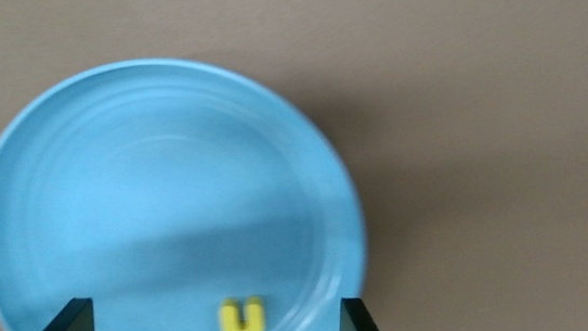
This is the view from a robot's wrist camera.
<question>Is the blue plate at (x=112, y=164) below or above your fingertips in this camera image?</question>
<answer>above</answer>
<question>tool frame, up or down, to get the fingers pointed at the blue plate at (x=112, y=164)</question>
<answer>up</answer>
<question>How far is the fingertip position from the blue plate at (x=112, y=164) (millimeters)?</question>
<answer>99 millimeters</answer>
